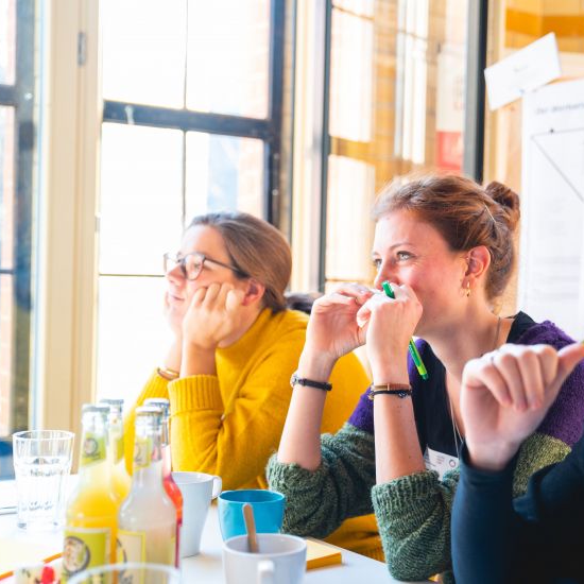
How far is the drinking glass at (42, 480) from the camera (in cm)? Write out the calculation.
Edge pixels: (41, 429), (41, 530)
Real size ~ 15.9 cm
Size in pixels = 530 - 429 = 101 px
Focal length ~ 870 px
Distance from the camera = focal length * real size / size in pixels = 870 * 15.9 / 101 = 137.0 cm
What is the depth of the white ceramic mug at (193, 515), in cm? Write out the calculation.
Edge pixels: (186, 471), (194, 556)
Real size ~ 11.9 cm
Size in pixels = sqrt((194 - 186)**2 + (556 - 471)**2) = 85 px
Distance from the camera = focal length * real size / size in pixels = 870 * 11.9 / 85 = 121.8 cm
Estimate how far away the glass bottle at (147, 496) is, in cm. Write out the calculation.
Edge pixels: (148, 407), (147, 563)
Real size ~ 17.3 cm
Size in pixels = sqrt((148 - 147)**2 + (563 - 407)**2) = 156 px
Distance from the camera = focal length * real size / size in pixels = 870 * 17.3 / 156 = 96.5 cm
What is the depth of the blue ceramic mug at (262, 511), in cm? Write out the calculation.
Edge pixels: (217, 514), (284, 514)
Real size ~ 8.9 cm
Size in pixels = 284 - 217 = 67 px
Distance from the camera = focal length * real size / size in pixels = 870 * 8.9 / 67 = 115.6 cm
